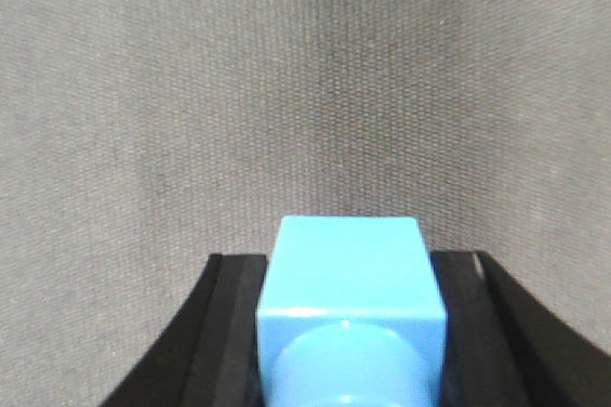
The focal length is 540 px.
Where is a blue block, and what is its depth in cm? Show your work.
Pixel: (352, 316)
Edges: (257, 320), (446, 320)
Apparent size = 446 - 257 = 189 px
Actual size ~ 2.9 cm
Depth = focal length * actual size / apparent size = 540 * 2.9 / 189 = 8.3 cm
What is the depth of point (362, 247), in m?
0.104
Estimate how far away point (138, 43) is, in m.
0.195
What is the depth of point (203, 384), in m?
0.076
